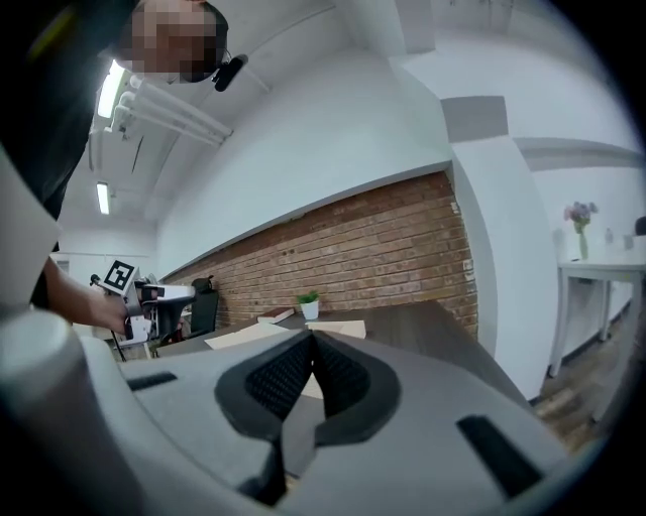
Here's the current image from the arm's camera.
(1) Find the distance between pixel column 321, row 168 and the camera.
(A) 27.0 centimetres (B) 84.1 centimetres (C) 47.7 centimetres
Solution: B
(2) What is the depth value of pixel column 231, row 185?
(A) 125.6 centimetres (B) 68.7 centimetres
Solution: A
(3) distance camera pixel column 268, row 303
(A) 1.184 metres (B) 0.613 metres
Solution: A
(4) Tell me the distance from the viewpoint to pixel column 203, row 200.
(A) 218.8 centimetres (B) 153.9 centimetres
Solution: B
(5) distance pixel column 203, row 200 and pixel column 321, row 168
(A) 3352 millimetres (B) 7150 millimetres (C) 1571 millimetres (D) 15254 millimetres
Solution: C
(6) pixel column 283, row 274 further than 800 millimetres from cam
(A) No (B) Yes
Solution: B
